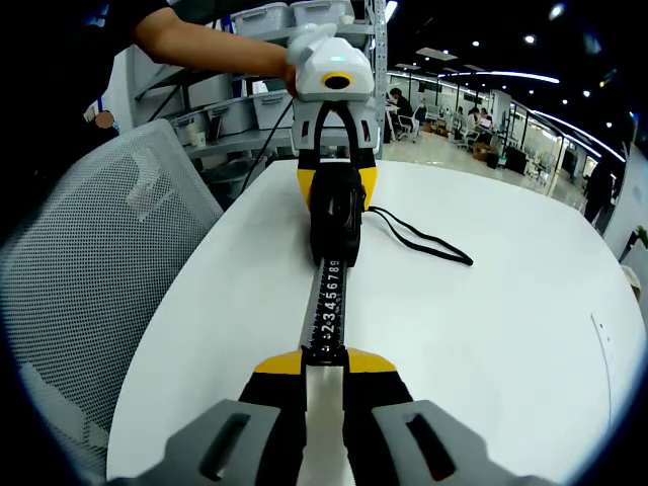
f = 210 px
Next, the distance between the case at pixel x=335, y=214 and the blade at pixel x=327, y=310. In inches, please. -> ~3.4 inches.
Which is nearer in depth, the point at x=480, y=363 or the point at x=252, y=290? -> The point at x=480, y=363.
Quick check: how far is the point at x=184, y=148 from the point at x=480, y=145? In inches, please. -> ~200.1 inches.
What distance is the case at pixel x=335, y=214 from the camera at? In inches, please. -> ~7.5 inches.
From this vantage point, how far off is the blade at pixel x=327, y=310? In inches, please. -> ~5.7 inches.
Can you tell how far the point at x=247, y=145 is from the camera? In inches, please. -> ~35.3 inches.
